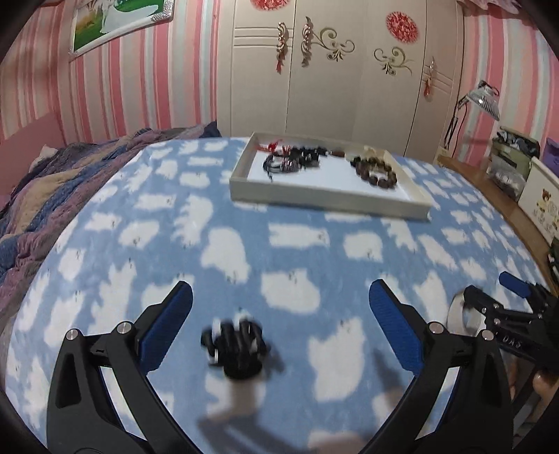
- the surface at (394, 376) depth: 13 cm.
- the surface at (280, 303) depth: 19 cm.
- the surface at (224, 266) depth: 22 cm.
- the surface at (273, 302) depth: 19 cm.
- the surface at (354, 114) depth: 110 cm.
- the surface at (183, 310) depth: 9 cm.
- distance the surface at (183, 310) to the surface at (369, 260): 22 cm.
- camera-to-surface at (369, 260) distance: 24 cm.
